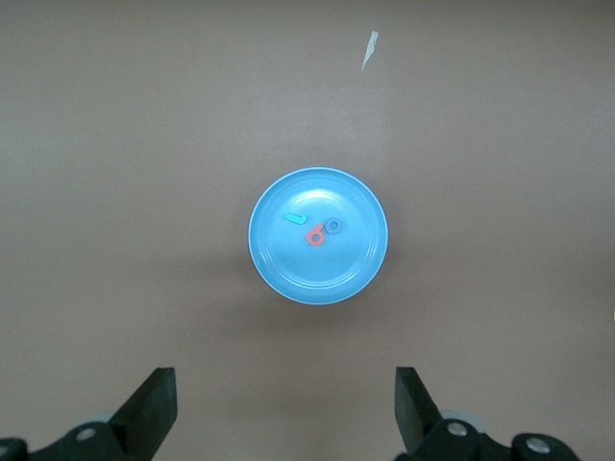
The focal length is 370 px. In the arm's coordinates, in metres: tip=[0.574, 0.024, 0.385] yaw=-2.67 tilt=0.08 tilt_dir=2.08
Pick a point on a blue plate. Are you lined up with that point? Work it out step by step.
Blue plate: at (319, 230)
Where the gripper would land: (302, 233)
Offset right in the picture ≈ 0.024 m
Offset up in the picture ≈ 0.003 m
Picture right, in the arm's axes = (cos(yaw), sin(yaw)) = (cos(-2.67), sin(-2.67)) = (-0.891, -0.454)
Picture up, in the arm's axes = (-sin(yaw), cos(yaw)) = (0.454, -0.891)
Move = offset right × picture right + offset up × picture up = 0.024 × (-0.891, -0.454) + 0.003 × (0.454, -0.891) = (-0.020, -0.014) m
Target = tip + move = (0.574, 0.024) + (-0.020, -0.014) = (0.554, 0.010) m
Distance to move = √((-0.020)² + (-0.014)²) = 0.024 m
Lined up (within 0.02 m)? 0.024 ≥ 0.02, so no
